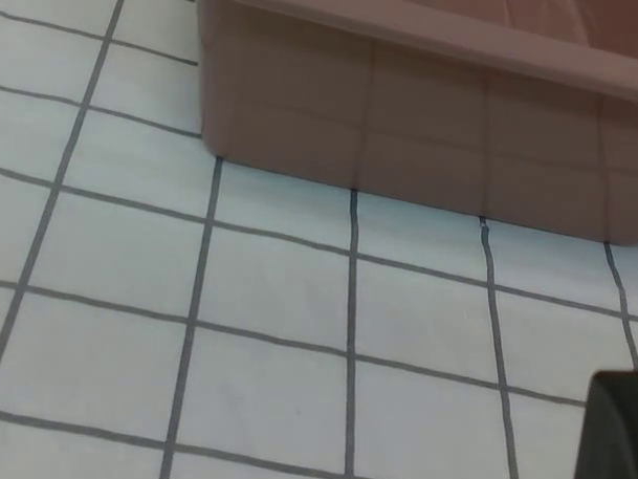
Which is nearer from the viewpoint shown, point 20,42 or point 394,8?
point 394,8

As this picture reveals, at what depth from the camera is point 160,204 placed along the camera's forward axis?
296 mm

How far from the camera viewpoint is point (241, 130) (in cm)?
29.9

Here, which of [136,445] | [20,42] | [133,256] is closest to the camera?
[136,445]

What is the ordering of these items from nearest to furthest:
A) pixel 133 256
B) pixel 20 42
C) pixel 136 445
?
pixel 136 445, pixel 133 256, pixel 20 42

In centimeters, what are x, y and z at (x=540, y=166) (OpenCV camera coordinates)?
(7.0, -2.3, 30.3)

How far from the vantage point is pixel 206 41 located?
0.265 metres

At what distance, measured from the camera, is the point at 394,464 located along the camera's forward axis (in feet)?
0.848

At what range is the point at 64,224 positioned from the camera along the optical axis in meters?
0.280

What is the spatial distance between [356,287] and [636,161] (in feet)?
0.313

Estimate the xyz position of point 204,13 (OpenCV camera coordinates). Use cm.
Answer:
(-3.1, -6.2, 25.5)

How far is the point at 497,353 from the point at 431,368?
0.081ft

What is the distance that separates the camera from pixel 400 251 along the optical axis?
314 millimetres

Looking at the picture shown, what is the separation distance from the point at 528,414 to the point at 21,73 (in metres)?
0.198

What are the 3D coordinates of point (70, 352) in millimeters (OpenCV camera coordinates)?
(-66, 30, 252)

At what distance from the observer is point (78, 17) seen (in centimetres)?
34.6

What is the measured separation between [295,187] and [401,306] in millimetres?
56

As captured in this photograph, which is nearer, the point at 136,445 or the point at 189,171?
the point at 136,445

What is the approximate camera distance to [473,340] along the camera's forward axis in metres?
0.297

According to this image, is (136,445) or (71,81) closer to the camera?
(136,445)

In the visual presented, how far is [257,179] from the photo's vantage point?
0.317 meters

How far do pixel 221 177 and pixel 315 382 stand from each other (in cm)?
8.1

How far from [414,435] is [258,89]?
0.109 m
